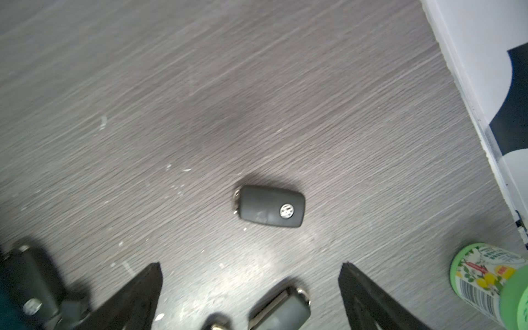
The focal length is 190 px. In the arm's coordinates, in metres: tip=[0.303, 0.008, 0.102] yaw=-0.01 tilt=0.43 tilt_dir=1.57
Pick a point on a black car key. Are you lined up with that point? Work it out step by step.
Black car key: at (266, 205)
Going straight down, the gripper lands at: (258, 220)
Gap right in the image ≈ 0.008 m
Gap up in the image ≈ 0.013 m
Image right, in the arm's axes = (cos(yaw), sin(yaw)) = (cos(-0.01), sin(-0.01)) = (1.000, -0.010)
Image up, in the arm's axes = (-sin(yaw), cos(yaw)) = (0.010, 1.000)
Move = gap right × image right + gap up × image up = 0.008 × (1.000, -0.010) + 0.013 × (0.010, 1.000) = (0.008, 0.013) m
Target = tip + move = (0.303, 0.008) + (0.008, 0.013) = (0.311, 0.021) m
Distance to move = √(0.008² + 0.013²) = 0.015 m
Lined up (within 0.02 m)? 0.015 < 0.02, so yes
